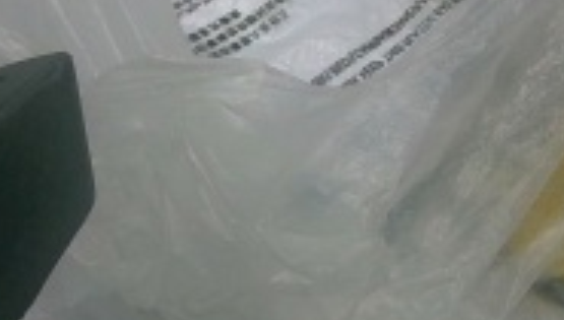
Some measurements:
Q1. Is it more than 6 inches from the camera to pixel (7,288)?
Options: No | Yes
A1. No

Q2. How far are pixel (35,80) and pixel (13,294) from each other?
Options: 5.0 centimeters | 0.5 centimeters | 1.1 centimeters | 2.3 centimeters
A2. 2.3 centimeters

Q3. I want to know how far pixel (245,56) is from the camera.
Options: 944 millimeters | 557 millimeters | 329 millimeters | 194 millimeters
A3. 194 millimeters

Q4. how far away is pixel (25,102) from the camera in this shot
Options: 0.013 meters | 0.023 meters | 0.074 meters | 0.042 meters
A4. 0.074 meters

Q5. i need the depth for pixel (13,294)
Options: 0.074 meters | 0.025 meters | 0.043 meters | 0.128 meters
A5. 0.074 meters

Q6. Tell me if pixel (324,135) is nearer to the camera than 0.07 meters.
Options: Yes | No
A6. No

